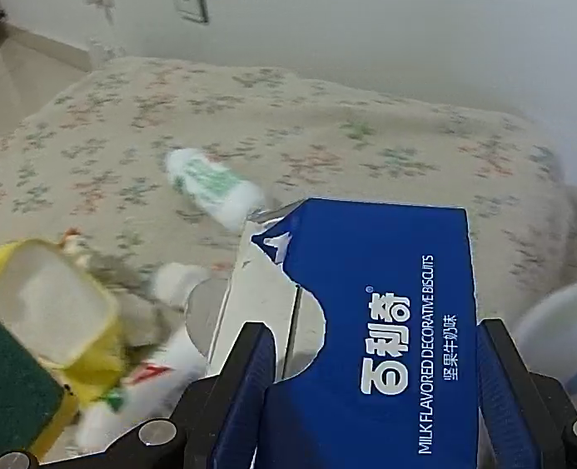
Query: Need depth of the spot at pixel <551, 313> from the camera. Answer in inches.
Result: 12.1 inches
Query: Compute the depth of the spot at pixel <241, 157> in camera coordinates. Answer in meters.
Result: 0.449 meters
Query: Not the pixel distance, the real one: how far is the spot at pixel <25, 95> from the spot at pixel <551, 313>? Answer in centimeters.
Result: 166.7 centimeters
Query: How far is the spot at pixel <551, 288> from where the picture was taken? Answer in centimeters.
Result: 35.1 centimeters
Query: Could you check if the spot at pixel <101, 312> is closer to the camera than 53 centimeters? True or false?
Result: true
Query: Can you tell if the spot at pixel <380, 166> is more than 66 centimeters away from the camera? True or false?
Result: false
